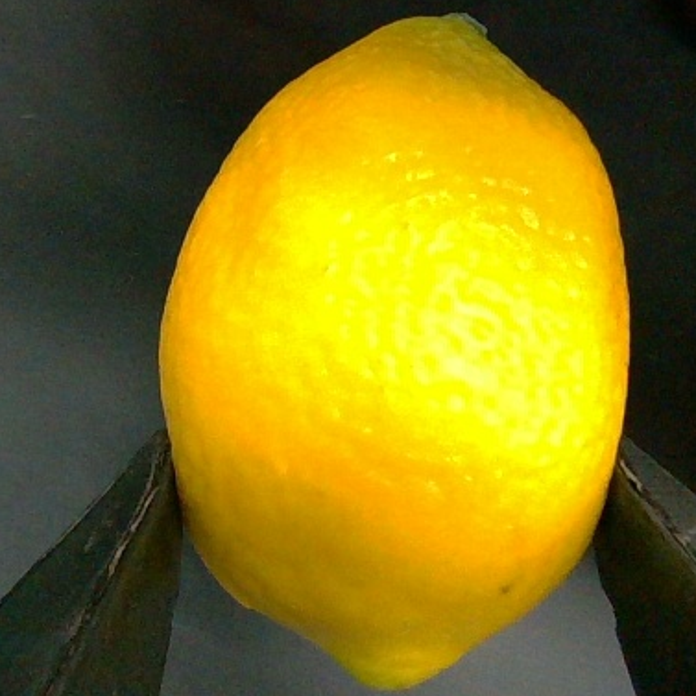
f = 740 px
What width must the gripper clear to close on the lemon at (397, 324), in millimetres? Around 55 millimetres, I'd say.
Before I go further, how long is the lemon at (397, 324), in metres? My estimate is 0.085 metres.
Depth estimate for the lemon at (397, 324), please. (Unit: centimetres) 7.3 centimetres from the camera.
